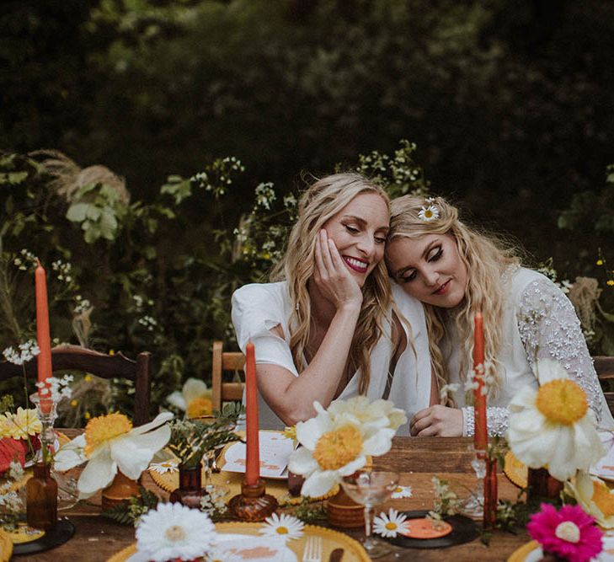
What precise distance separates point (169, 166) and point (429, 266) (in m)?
3.73

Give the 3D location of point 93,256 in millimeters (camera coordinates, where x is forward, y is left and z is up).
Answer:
(3559, 1038, 119)

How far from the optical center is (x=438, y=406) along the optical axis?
2.29 metres

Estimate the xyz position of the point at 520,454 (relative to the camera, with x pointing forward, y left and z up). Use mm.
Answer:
(1192, -348, -283)

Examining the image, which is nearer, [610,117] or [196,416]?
[196,416]

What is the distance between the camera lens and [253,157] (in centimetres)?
566

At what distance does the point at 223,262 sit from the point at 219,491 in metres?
2.14

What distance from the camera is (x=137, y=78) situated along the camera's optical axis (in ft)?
19.3

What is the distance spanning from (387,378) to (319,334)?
0.98ft

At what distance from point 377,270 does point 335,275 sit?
0.19m

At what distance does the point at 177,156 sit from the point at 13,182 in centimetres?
250

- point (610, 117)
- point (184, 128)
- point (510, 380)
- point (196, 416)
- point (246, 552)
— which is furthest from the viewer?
point (184, 128)

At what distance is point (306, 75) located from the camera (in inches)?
231

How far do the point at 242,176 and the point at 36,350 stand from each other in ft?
13.5

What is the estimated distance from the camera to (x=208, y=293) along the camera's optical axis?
138 inches

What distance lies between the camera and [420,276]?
2424mm

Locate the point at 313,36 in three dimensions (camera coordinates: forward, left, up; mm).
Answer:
(6113, -56, 2044)

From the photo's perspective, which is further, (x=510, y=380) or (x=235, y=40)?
(x=235, y=40)

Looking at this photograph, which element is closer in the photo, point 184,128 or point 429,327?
point 429,327

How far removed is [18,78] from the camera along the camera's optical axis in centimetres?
386

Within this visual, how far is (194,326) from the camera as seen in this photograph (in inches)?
140

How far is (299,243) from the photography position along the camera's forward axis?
8.48 feet

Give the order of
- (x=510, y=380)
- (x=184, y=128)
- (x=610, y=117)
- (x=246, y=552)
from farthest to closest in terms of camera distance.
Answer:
(x=184, y=128)
(x=610, y=117)
(x=510, y=380)
(x=246, y=552)
